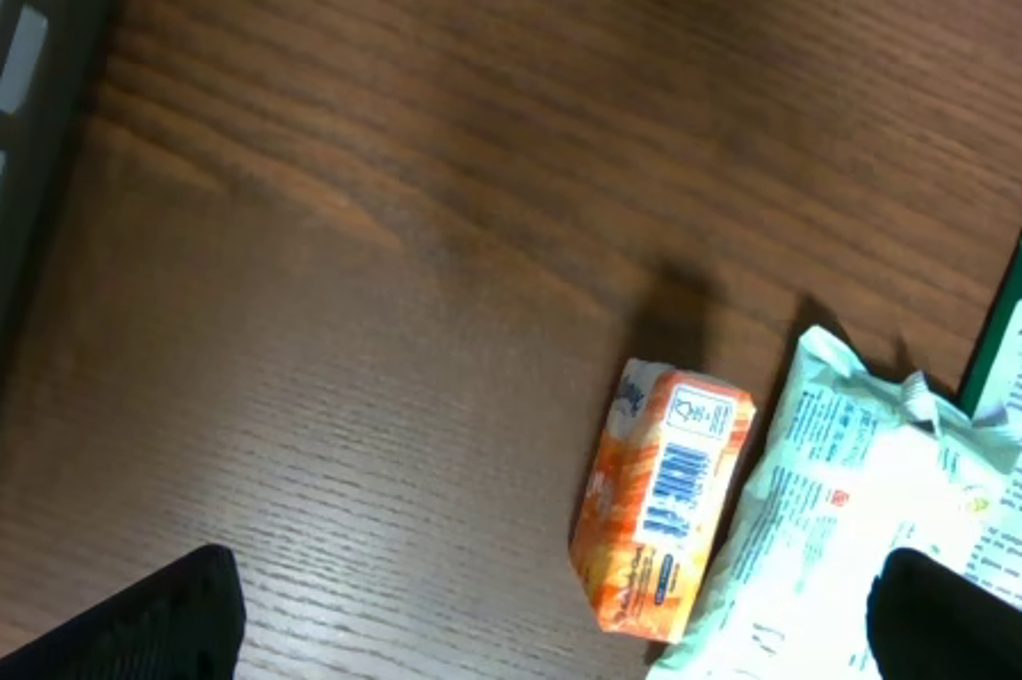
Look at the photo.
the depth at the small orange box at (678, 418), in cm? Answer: It's roughly 20.3cm from the lens.
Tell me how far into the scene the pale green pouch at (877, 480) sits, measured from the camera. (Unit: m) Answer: Around 0.234m.
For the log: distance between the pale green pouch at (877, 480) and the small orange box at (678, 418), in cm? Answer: Roughly 7.9cm.
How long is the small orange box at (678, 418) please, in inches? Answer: Roughly 2.9in at its longest.
